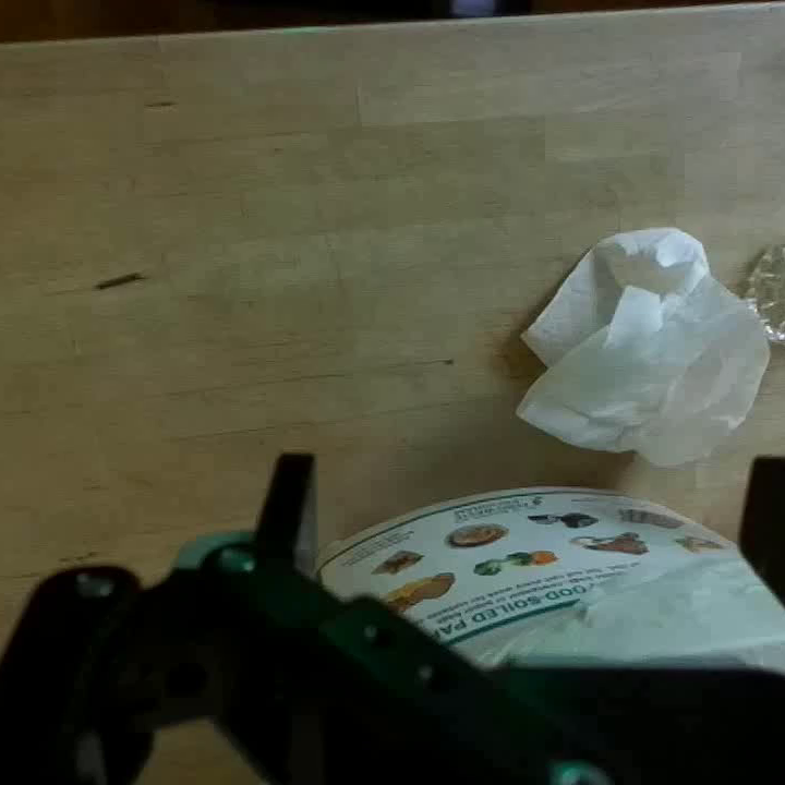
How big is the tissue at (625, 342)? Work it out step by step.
Physical span ≈ 11.2 cm
Opposite edges: (558, 290), (736, 427)
Apparent span = √((736 - 558)² + (427 - 290)²) = 225 px
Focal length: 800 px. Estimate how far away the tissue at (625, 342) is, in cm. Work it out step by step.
Distance = focal length × physical span / apparent span = 800 × 11.2 / 225 = 39.8 cm
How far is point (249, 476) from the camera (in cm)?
40.1
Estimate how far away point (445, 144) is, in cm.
37.7
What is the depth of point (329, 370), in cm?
39.4
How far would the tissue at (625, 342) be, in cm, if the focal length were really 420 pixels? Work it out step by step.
Distance = focal length × physical span / apparent span = 420 × 11.2 / 225 = 20.9 cm
